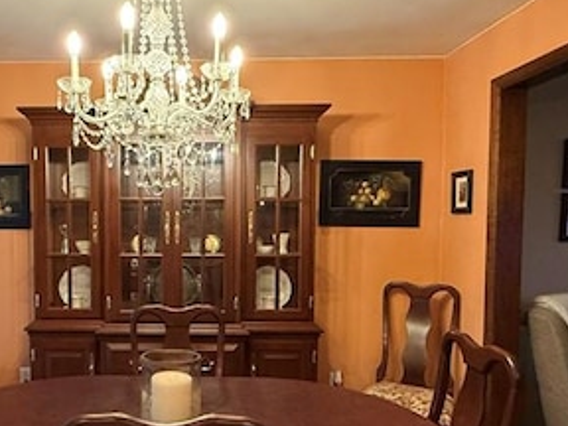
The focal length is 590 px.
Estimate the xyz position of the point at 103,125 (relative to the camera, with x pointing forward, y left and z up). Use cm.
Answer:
(211, 67, 32)

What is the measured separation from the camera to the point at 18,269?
11.3ft

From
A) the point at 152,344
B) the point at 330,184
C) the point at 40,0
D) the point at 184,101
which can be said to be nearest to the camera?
the point at 184,101

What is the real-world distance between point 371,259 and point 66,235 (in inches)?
73.5

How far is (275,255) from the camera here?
350 cm

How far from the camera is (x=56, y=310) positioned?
3.24 meters

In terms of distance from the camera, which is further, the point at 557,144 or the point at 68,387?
the point at 557,144

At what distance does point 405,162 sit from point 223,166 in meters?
1.14

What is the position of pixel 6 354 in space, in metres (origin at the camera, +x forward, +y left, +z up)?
(3.42, 1.74, -0.89)

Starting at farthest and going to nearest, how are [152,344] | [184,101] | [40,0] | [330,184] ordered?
[330,184], [152,344], [40,0], [184,101]

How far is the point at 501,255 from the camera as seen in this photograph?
316 cm

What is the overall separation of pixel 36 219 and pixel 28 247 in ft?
1.14

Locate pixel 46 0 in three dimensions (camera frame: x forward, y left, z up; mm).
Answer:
(2541, 1060, 941)

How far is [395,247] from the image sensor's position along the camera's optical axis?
3809 millimetres

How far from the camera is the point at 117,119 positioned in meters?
2.03

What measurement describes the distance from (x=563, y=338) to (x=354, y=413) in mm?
1506

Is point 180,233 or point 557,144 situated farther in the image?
point 557,144

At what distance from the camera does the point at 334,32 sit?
3.28 meters

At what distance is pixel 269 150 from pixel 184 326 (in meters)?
1.34

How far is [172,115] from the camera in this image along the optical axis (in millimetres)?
2063

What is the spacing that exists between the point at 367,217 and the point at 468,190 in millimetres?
593

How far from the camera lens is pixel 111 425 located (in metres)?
1.01
